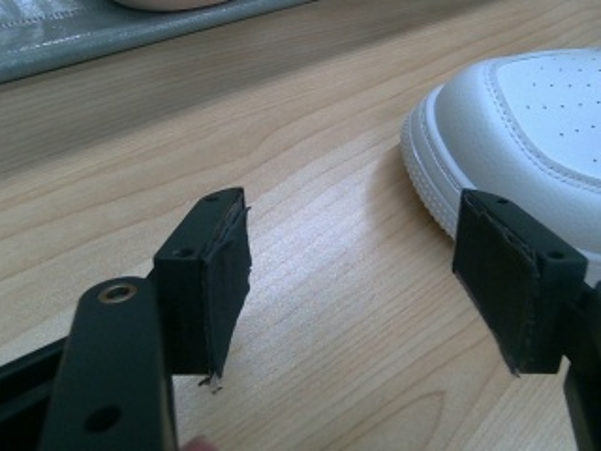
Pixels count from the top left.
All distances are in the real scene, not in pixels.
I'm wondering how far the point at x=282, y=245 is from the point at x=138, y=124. 3.2 inches
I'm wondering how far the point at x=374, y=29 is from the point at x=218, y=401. 8.5 inches
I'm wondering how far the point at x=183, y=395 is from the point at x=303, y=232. 2.9 inches
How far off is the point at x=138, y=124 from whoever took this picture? About 6.9 inches from the camera.
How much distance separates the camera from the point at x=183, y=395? The camera is 5.1 inches from the point at x=183, y=395.
